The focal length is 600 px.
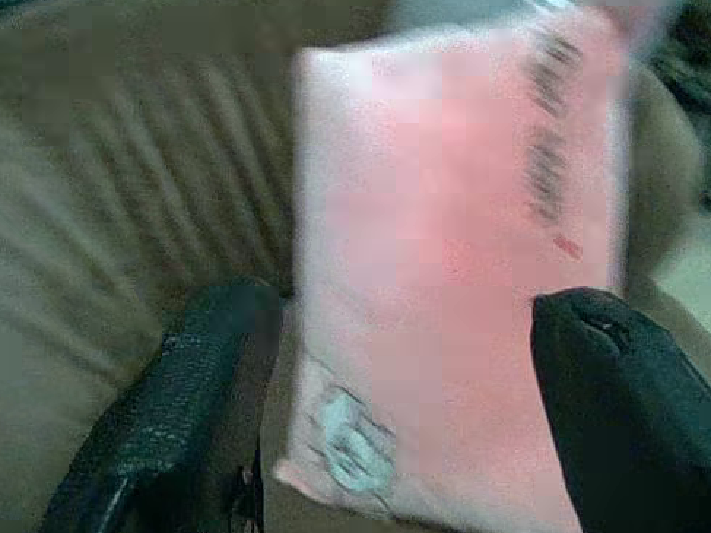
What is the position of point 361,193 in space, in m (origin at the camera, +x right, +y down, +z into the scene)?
(0.005, -0.055, 0.451)

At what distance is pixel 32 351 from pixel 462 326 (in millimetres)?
357

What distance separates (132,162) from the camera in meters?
0.589

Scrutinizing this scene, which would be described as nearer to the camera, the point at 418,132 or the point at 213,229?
the point at 418,132

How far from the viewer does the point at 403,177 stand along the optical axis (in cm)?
43.2

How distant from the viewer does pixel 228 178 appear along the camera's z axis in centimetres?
64.0

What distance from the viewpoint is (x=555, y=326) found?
0.091m

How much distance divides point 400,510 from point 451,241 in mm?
224

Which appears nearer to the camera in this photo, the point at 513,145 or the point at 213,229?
the point at 513,145

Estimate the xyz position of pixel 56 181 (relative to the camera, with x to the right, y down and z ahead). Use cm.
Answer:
(-27.8, -7.9, 54.7)

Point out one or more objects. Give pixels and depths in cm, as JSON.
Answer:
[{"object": "pink pillow", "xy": [451, 248], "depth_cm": 42.4}]

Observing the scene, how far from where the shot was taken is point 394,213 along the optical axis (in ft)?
1.436

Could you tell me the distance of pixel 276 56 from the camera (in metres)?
0.643

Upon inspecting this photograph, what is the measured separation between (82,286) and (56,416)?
0.122 meters

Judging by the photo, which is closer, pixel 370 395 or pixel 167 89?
pixel 370 395

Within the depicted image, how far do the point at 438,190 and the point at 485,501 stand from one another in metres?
0.236

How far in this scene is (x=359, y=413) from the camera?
466 millimetres

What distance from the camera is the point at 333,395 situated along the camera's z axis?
0.480m
